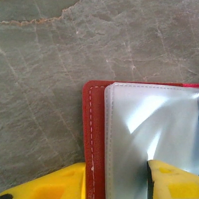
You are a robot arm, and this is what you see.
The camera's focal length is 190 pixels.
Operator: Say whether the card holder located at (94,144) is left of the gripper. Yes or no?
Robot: Yes.
